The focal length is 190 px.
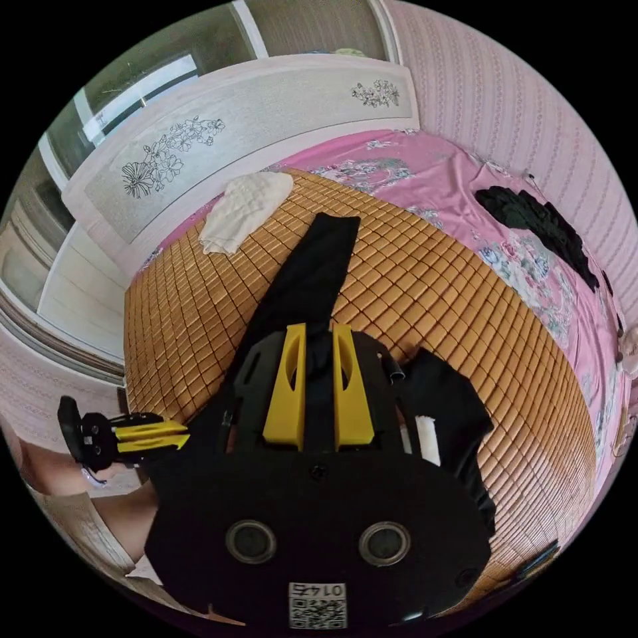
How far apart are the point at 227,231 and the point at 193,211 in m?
0.398

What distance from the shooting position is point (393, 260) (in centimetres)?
33.1

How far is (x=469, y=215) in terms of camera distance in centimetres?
35.9

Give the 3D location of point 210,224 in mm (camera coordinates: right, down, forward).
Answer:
(-341, -311, 471)

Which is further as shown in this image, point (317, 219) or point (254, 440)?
point (317, 219)

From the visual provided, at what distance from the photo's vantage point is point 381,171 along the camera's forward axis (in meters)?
0.514

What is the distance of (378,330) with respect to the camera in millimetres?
278

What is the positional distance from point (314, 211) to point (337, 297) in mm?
287

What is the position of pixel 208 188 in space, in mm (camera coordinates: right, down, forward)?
(-464, -564, 567)

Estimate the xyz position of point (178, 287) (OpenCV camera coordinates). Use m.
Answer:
(-0.392, -0.103, 0.423)

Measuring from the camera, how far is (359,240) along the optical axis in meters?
0.368

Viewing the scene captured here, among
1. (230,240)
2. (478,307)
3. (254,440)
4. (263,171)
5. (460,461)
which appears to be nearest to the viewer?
(254,440)

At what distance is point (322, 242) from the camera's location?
1.235 ft

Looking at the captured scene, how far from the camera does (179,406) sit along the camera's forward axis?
0.276 meters

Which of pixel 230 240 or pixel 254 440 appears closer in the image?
pixel 254 440

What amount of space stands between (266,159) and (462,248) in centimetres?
83.1

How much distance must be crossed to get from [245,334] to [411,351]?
274 millimetres

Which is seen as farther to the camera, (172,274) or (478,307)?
(172,274)

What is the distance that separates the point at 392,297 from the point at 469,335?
0.147 metres

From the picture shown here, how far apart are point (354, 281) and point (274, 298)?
14.8 cm

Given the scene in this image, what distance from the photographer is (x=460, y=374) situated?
223 millimetres

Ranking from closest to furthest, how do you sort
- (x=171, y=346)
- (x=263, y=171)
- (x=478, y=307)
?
(x=478, y=307)
(x=171, y=346)
(x=263, y=171)

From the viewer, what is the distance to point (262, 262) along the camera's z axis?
38.8 cm
